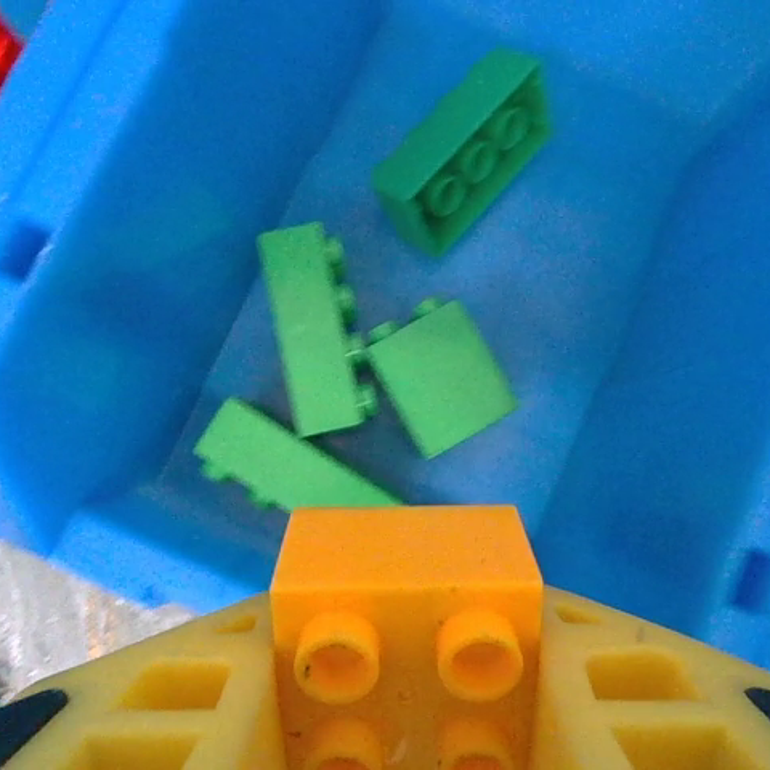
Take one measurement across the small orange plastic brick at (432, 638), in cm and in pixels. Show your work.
Physical span ~ 3.1 cm
Edge pixels: (275, 638), (538, 638)
Apparent span = 538 - 275 = 263 px
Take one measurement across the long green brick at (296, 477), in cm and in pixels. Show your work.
Physical span ~ 2.0 cm
Edge pixels: (279, 506), (315, 448)
Apparent span = sqrt((315 - 279)**2 + (506 - 448)**2) = 68 px
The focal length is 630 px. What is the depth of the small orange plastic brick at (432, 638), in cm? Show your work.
Distance from the camera = focal length * physical span / apparent span = 630 * 3.1 / 263 = 7.4 cm
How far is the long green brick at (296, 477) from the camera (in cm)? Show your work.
Distance from the camera = focal length * physical span / apparent span = 630 * 2.0 / 68 = 18.5 cm
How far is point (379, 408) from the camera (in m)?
0.22
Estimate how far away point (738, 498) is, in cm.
11.5
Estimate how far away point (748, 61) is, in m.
0.20
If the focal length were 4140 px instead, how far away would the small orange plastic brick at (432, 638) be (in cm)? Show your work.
Distance from the camera = focal length * physical span / apparent span = 4140 * 3.1 / 263 = 48.8 cm
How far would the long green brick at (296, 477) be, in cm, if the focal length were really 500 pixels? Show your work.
Distance from the camera = focal length * physical span / apparent span = 500 * 2.0 / 68 = 14.7 cm
